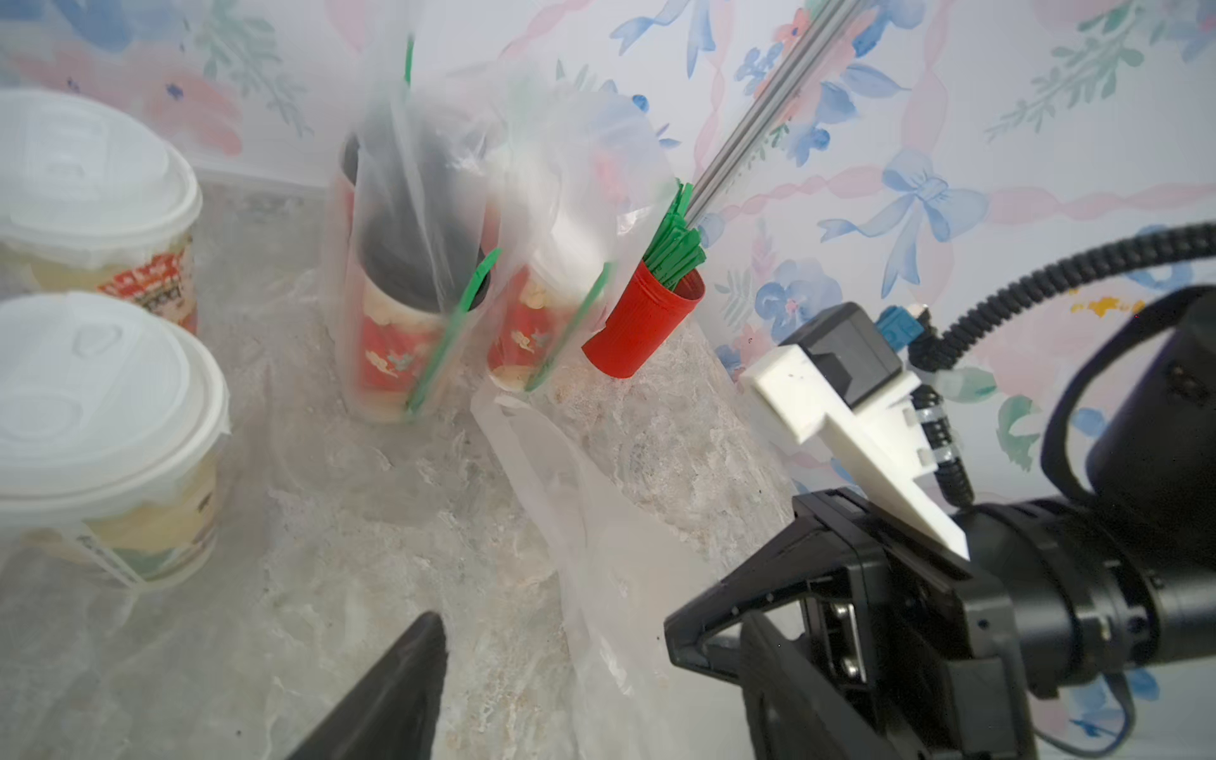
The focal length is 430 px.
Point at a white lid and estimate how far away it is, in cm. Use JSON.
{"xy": [99, 188], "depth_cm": 20.1}
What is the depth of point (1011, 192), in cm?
52.5
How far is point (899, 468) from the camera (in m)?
0.158
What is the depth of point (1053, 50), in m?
0.491
